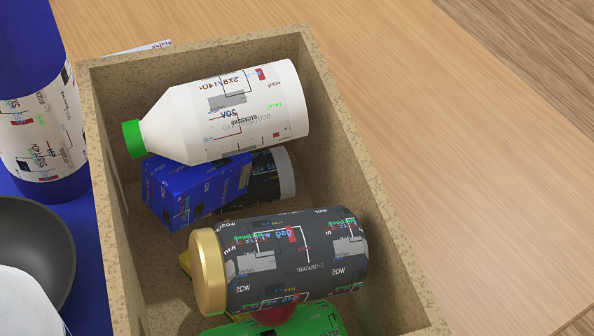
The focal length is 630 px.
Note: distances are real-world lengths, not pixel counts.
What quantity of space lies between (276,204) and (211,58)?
17.2cm

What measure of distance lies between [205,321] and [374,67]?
37.5cm

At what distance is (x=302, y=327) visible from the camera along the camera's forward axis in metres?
0.49

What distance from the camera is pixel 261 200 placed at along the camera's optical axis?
61.5 centimetres

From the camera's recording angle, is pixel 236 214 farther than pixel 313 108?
Yes

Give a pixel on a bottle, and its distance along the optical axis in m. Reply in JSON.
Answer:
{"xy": [223, 115], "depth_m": 0.488}

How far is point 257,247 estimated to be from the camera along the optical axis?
421 mm

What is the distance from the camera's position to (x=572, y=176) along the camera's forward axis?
687mm

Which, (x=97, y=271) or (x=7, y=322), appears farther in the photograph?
(x=97, y=271)

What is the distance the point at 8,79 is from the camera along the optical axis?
19.45 inches

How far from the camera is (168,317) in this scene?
56.7cm

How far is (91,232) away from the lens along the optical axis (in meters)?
0.62

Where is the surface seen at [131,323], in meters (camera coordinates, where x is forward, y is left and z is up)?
(0.404, 0.106, -0.099)

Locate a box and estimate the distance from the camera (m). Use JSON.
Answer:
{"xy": [192, 187], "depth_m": 0.518}

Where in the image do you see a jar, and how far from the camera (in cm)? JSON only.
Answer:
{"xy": [277, 260], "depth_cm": 42.2}

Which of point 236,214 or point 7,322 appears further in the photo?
point 236,214

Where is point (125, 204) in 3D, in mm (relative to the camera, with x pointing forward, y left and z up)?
(605, 163, -35)

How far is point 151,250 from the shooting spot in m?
0.61

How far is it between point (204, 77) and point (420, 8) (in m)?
0.40

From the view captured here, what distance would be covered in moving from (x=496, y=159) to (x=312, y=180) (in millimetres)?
217
